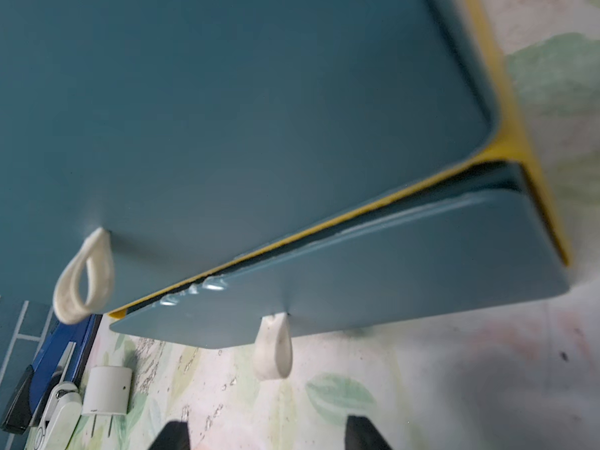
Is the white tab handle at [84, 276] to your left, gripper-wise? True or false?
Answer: True.
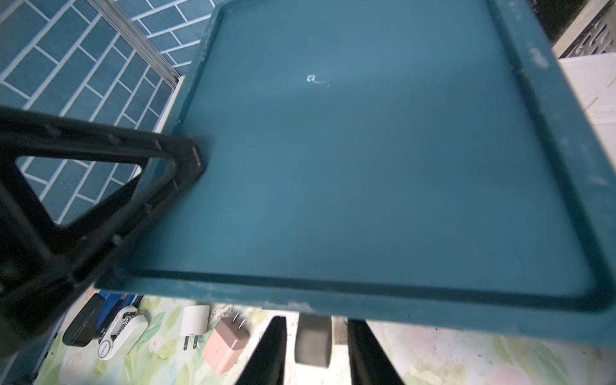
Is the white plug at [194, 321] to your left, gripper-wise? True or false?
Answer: True.
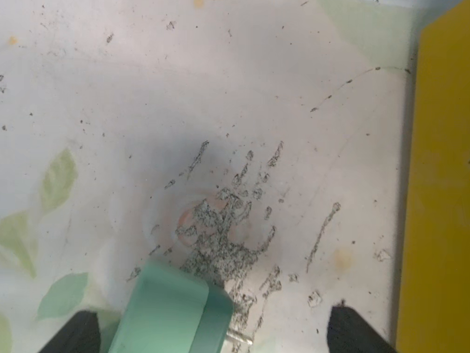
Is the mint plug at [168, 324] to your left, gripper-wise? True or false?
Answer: True.
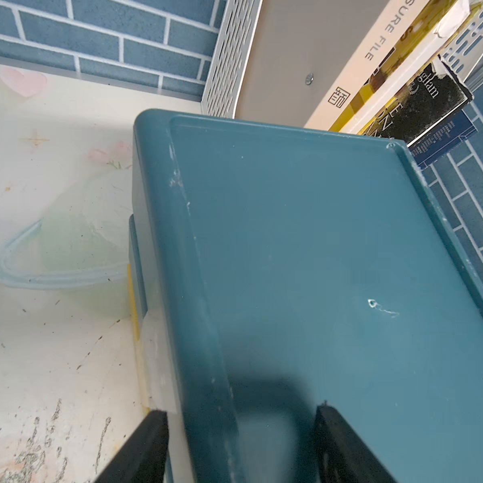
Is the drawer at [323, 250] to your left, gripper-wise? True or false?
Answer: False.
